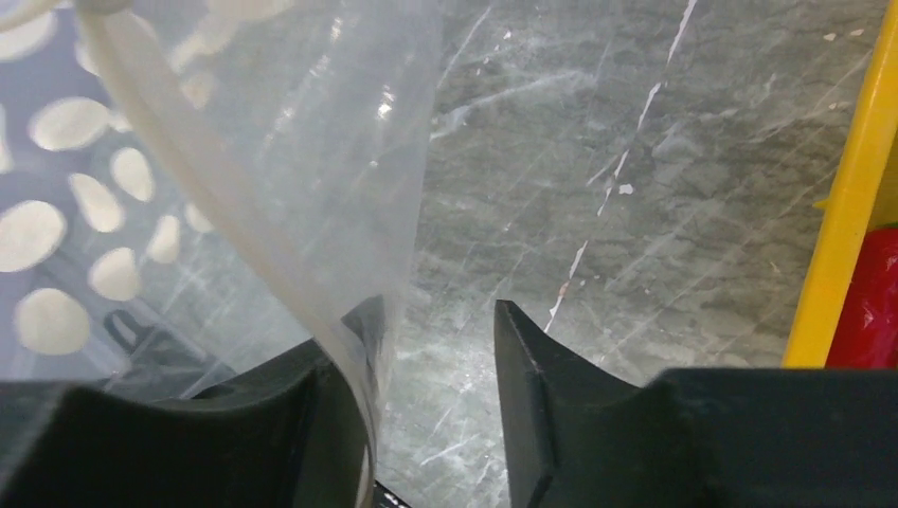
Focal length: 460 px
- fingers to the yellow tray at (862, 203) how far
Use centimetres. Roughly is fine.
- 17 cm
